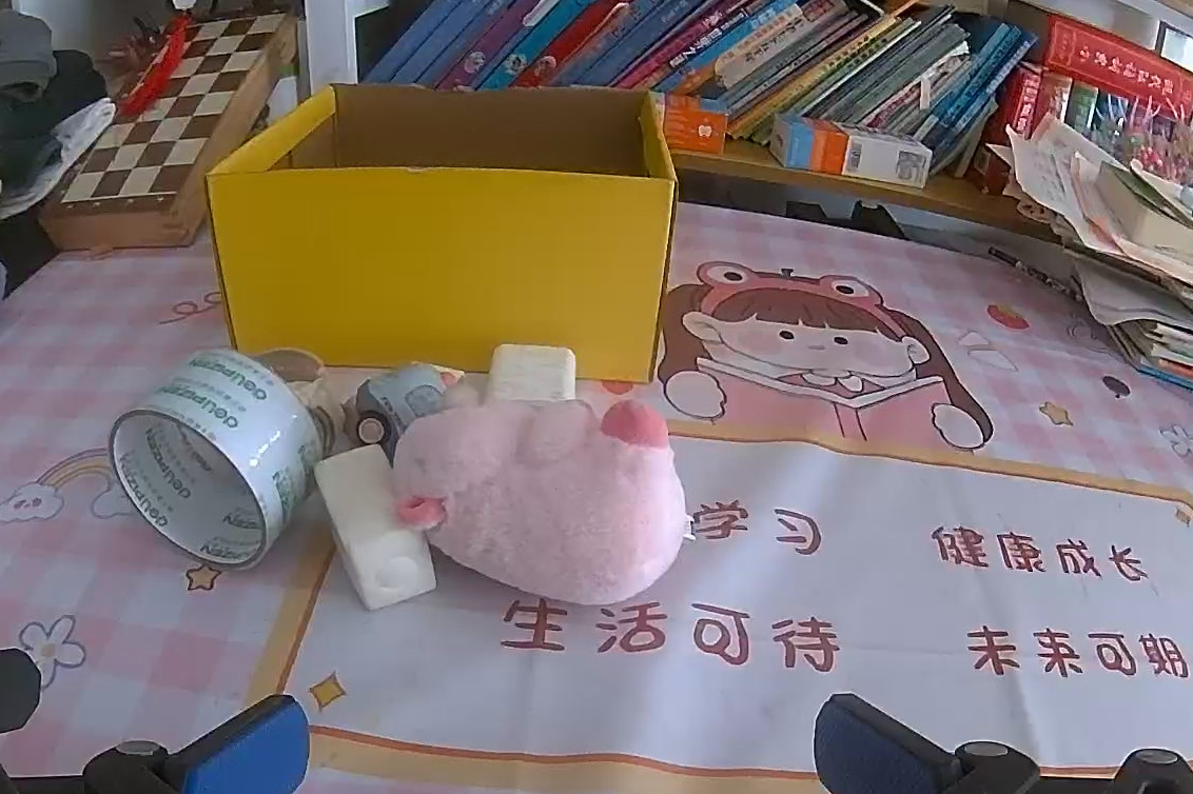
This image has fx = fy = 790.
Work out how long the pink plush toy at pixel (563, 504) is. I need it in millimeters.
Roughly 100 mm
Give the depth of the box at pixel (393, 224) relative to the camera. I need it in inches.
Roughly 14.3 in
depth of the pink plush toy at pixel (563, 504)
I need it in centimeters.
Roughly 26.4 cm
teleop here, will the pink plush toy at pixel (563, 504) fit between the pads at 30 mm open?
No
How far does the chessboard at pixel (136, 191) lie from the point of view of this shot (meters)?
Roughly 0.520 m
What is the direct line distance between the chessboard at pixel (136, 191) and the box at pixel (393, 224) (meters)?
Roughly 0.318 m
